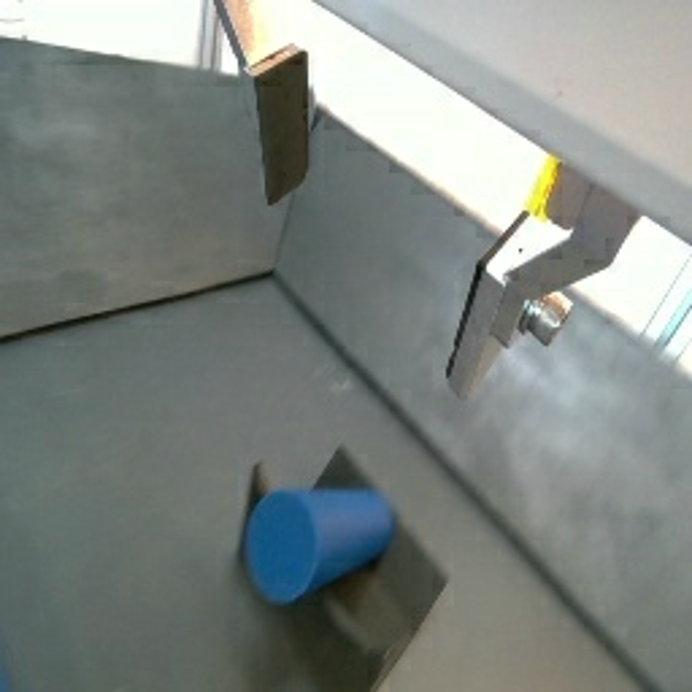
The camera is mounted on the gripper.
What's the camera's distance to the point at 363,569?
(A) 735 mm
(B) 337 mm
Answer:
B
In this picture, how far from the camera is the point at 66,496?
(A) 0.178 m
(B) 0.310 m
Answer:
B
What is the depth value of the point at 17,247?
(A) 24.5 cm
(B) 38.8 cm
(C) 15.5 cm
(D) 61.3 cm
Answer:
B
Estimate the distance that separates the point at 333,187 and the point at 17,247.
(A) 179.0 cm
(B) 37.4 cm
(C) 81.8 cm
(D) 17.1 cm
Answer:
B
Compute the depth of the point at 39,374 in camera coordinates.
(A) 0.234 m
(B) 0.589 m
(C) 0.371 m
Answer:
C
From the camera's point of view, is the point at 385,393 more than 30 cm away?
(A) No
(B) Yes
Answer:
B
